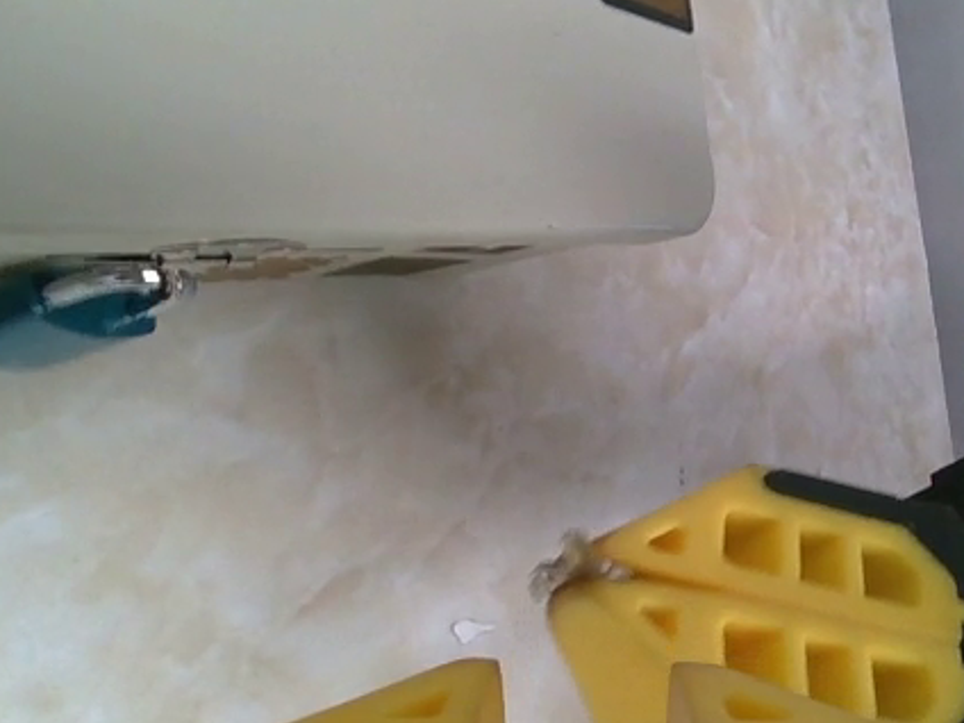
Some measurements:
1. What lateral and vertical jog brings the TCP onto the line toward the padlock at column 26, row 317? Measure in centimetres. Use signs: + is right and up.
[-8.9, 1.9]
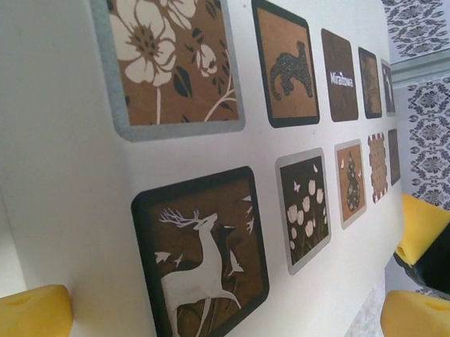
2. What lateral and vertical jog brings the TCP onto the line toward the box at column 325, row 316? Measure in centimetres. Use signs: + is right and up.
[4.1, -3.3]
